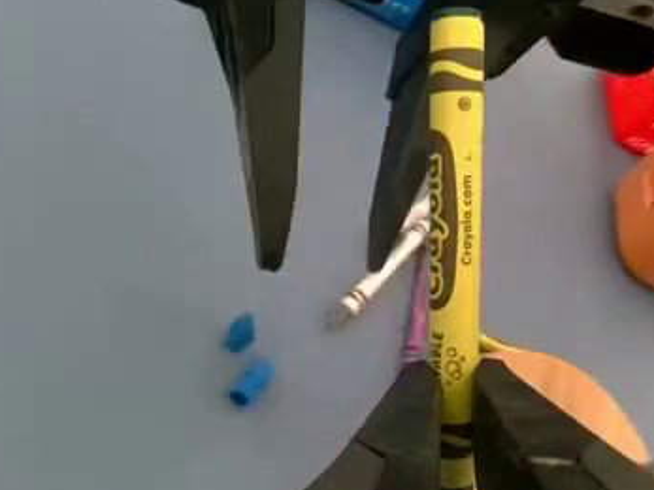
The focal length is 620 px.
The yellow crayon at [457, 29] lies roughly 62 mm from the fingertips.
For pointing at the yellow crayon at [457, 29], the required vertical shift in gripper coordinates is up.
